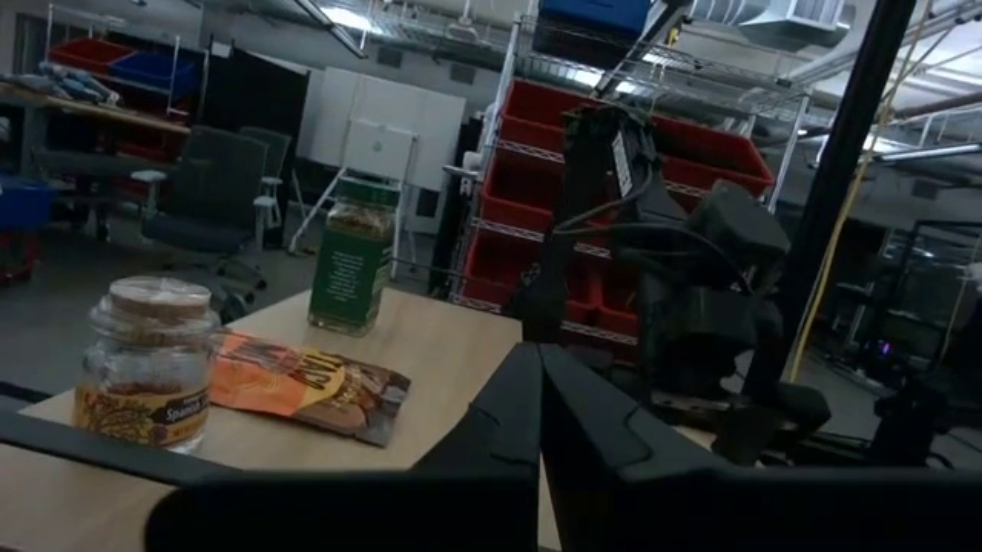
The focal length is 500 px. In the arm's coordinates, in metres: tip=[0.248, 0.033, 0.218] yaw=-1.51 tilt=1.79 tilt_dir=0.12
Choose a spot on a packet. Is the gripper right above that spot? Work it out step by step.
Packet: at (309, 390)
Where the gripper would land: below the image
Gap right in the image ≈ -0.089 m
Gap up in the image ≈ 0.135 m
Image right, in the arm's axes = (cos(yaw), sin(yaw)) = (cos(-1.51), sin(-1.51)) = (0.061, -0.998)
Image up, in the arm's axes = (-sin(yaw), cos(yaw)) = (0.998, 0.061)
Move = gap right × image right + gap up × image up = -0.089 × (0.061, -0.998) + 0.135 × (0.998, 0.061) = (0.129, 0.097) m
Goal = tip + move = (0.248, 0.033) + (0.129, 0.097) = (0.377, 0.130) m
Distance to move = √(0.129² + 0.097²) = 0.161 m
Lined up (within 0.02 m)? 0.161 ≥ 0.02, so no
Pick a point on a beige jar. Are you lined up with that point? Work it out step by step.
Beige jar: at (148, 361)
Where the gripper would land: below the image
Gap right in the image ≈ -0.125 m
Gap up in the image ≈ 0.061 m
Image right, in the arm's axes = (cos(yaw), sin(yaw)) = (cos(-1.51), sin(-1.51)) = (0.061, -0.998)
Image up, in the arm's axes = (-sin(yaw), cos(yaw)) = (0.998, 0.061)
Move = gap right × image right + gap up × image up = -0.125 × (0.061, -0.998) + 0.061 × (0.998, 0.061) = (0.053, 0.128) m
Goal = tip + move = (0.248, 0.033) + (0.053, 0.128) = (0.301, 0.161) m
Distance to move = √(0.053² + 0.128²) = 0.139 m
Lined up (within 0.02 m)? 0.139 ≥ 0.02, so no
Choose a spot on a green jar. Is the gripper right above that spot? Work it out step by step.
Green jar: at (350, 253)
Where the gripper would land: below the image
Gap right in the image ≈ -0.116 m
Gap up in the image ≈ 0.256 m
Image right, in the arm's axes = (cos(yaw), sin(yaw)) = (cos(-1.51), sin(-1.51)) = (0.061, -0.998)
Image up, in the arm's axes = (-sin(yaw), cos(yaw)) = (0.998, 0.061)
Move = gap right × image right + gap up × image up = -0.116 × (0.061, -0.998) + 0.256 × (0.998, 0.061) = (0.248, 0.131) m
Goal = tip + move = (0.248, 0.033) + (0.248, 0.131) = (0.496, 0.164) m
Distance to move = √(0.248² + 0.131²) = 0.280 m
Lined up (within 0.02 m)? 0.280 ≥ 0.02, so no
